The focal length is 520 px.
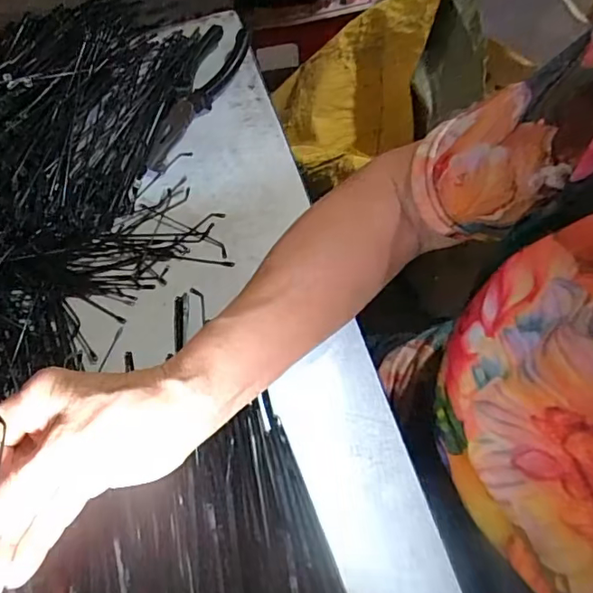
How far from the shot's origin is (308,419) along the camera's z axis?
1.139ft

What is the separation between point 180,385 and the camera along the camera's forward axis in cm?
25.7

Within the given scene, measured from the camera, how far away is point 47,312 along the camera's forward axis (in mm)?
362

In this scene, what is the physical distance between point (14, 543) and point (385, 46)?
71.7cm

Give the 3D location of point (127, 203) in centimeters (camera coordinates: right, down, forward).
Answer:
(-14.1, -7.8, 40.4)

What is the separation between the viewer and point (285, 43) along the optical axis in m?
1.386

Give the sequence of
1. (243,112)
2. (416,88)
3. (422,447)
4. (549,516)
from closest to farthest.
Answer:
(549,516)
(243,112)
(422,447)
(416,88)

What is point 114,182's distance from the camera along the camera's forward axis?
1.336ft

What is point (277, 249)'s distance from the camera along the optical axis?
32.4cm

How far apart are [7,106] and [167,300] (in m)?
0.214

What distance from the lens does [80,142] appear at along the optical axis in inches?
16.09

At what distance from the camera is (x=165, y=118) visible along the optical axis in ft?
1.448

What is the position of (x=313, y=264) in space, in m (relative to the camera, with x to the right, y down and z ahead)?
(0.007, -0.021, 0.312)

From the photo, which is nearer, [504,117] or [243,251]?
[504,117]

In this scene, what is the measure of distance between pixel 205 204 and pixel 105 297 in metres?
0.111

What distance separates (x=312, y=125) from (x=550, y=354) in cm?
58.2

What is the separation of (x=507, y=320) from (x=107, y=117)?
0.348m

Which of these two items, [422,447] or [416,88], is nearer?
[422,447]

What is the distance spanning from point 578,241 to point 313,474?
0.188 metres

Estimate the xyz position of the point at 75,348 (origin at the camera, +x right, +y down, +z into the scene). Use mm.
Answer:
(-160, 36, 357)

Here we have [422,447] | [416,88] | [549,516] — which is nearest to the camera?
[549,516]

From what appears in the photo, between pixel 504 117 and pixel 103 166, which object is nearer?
pixel 504 117

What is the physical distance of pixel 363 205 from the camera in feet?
1.081
